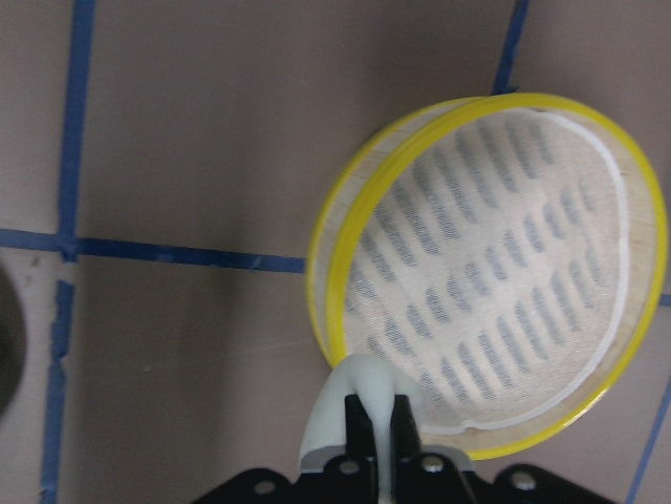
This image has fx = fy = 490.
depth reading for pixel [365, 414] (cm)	14.4
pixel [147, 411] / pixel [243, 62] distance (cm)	21.9
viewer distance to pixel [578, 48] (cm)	32.2
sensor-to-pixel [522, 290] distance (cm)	32.3
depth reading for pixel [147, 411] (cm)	30.6
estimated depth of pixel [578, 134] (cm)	29.4
